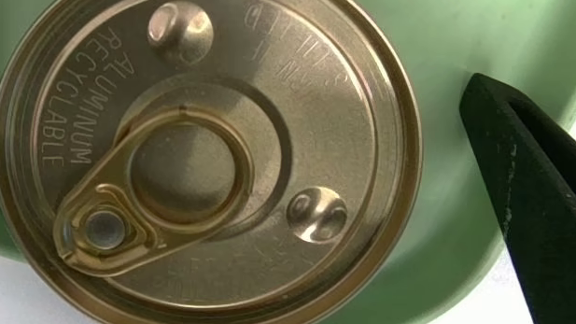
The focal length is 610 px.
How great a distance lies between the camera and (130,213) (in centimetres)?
10.1

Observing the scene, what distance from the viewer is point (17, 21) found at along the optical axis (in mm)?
121

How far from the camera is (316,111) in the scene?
105 mm

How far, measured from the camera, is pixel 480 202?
14.2cm

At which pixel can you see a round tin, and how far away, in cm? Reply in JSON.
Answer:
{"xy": [205, 146], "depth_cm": 10.2}

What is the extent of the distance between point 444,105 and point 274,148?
1.95 inches

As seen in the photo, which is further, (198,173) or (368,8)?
(368,8)

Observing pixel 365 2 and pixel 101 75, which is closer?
pixel 101 75

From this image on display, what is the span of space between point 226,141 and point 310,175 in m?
0.02

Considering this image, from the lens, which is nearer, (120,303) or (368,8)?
(120,303)

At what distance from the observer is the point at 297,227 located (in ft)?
0.36

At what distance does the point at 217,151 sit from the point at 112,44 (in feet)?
0.08

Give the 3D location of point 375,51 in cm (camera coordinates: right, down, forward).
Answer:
(1.4, -1.8, 10.5)

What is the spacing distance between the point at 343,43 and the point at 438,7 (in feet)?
0.12

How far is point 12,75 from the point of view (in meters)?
0.10

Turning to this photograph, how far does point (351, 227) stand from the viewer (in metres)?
0.11

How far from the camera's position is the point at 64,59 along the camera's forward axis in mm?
96

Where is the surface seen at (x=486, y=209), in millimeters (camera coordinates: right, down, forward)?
(41, 10, 141)
